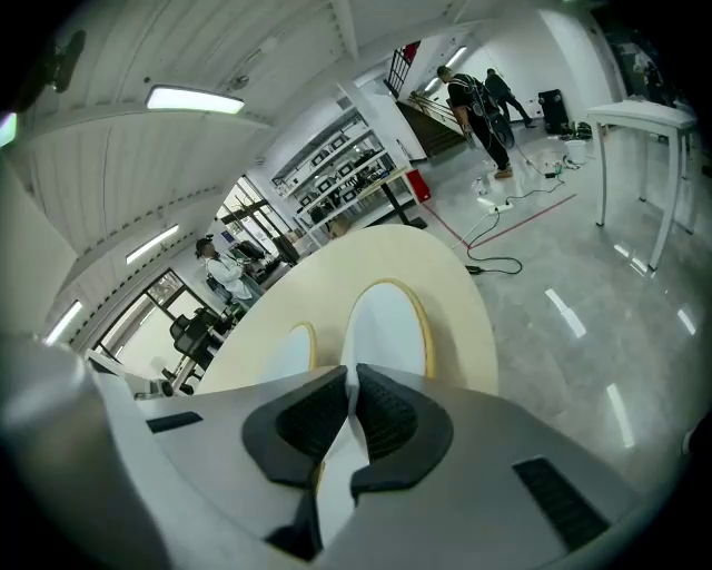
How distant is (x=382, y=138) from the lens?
93.57 inches

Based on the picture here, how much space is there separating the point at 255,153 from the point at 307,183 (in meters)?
1.454

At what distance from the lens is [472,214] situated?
5.150 feet

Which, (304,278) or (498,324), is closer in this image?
(304,278)

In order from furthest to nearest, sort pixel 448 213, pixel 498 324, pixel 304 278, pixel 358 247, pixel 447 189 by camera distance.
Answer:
pixel 447 189
pixel 448 213
pixel 498 324
pixel 304 278
pixel 358 247

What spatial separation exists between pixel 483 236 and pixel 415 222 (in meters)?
1.040

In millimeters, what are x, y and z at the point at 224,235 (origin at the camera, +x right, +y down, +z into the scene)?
(-4457, -1632, 4932)

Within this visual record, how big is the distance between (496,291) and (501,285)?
2.22 inches

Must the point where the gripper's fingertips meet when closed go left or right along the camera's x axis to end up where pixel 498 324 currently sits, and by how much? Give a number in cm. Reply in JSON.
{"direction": "right", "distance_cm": 84.8}

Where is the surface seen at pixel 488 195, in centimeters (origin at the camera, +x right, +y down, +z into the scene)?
(166.8, -106.0, 158.3)

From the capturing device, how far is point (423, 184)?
243.4 centimetres

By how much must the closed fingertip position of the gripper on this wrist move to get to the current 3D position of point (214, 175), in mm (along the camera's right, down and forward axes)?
(-2945, -2343, 2523)

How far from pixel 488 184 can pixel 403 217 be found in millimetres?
1347

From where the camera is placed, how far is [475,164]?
235.6cm

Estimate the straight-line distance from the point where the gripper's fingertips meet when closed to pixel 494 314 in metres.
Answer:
1.128

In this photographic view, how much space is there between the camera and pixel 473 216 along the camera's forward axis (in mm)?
1532

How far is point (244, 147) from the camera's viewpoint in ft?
8.488

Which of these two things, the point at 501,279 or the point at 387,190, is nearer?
the point at 501,279

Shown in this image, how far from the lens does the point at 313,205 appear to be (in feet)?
9.656

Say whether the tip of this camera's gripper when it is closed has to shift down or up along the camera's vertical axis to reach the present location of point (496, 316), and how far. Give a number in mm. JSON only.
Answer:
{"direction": "down", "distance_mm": 151}

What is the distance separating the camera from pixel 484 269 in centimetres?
106.5

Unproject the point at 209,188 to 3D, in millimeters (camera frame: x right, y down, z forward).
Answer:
(-3290, -2164, 2892)

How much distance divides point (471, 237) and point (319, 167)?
253.9 cm

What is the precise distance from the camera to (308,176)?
2.602m

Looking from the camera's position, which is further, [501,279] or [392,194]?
[392,194]

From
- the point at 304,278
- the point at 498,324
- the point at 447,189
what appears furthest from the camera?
the point at 447,189

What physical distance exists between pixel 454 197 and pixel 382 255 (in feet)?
8.022
